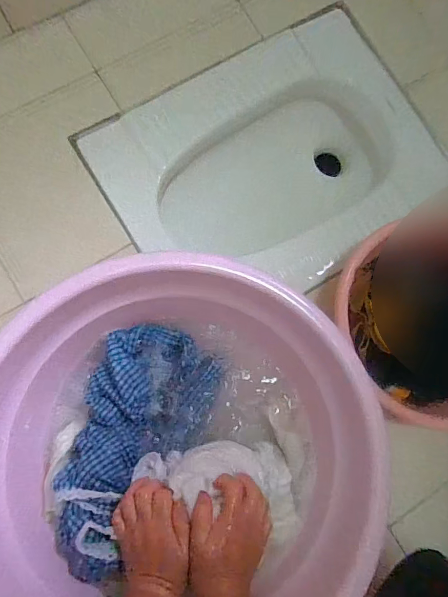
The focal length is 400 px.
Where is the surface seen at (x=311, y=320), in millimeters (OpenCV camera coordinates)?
(105, 27, 474)

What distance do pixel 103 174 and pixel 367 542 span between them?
63.0 cm

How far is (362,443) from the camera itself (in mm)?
456

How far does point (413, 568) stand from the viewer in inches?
16.70

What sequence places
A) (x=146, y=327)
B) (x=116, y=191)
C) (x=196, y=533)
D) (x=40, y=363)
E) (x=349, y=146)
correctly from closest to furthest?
(x=196, y=533) → (x=40, y=363) → (x=146, y=327) → (x=116, y=191) → (x=349, y=146)

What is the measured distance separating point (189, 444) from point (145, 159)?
0.458 meters

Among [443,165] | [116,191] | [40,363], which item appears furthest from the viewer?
[443,165]

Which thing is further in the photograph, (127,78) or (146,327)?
(127,78)

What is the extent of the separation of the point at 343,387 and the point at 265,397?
136 mm

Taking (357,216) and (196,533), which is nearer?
(196,533)

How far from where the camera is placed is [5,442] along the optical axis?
0.459 meters

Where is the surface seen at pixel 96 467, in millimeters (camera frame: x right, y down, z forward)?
(-160, 213, 495)

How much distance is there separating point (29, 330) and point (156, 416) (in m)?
0.204

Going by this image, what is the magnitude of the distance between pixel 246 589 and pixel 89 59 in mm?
791

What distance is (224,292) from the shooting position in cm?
52.9

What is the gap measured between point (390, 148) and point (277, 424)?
1.783ft

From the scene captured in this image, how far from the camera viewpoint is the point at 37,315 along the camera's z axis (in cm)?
43.1

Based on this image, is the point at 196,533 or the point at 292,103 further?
the point at 292,103

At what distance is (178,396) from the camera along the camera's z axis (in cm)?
55.7

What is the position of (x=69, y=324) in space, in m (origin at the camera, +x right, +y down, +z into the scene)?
(-0.185, 0.031, 0.478)

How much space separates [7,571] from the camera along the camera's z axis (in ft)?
1.370

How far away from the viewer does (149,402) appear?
543 mm

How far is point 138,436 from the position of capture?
52.3 cm
